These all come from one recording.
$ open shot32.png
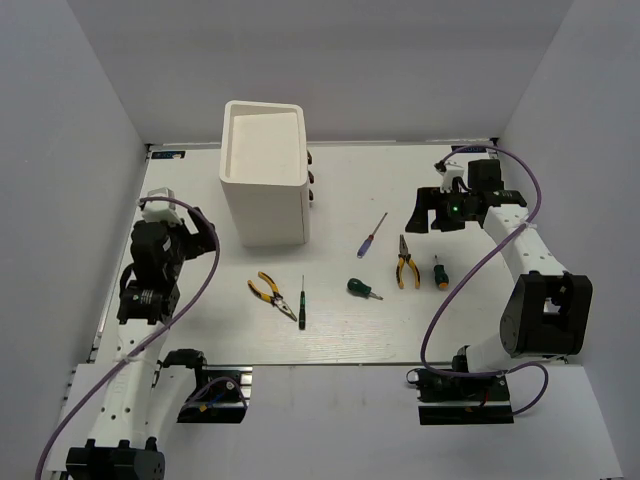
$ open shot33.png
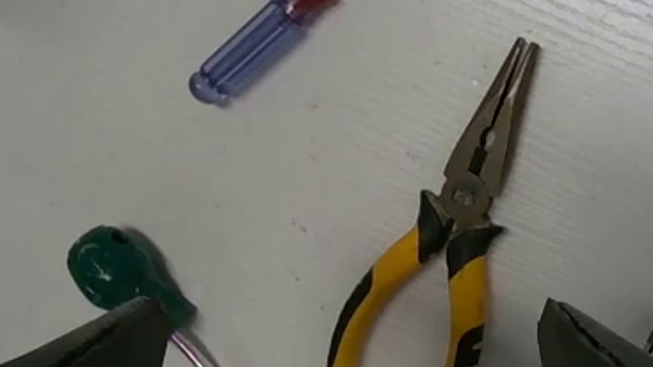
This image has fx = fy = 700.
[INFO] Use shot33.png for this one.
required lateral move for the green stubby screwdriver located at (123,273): left
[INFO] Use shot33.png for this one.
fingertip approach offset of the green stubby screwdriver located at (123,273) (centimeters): 10
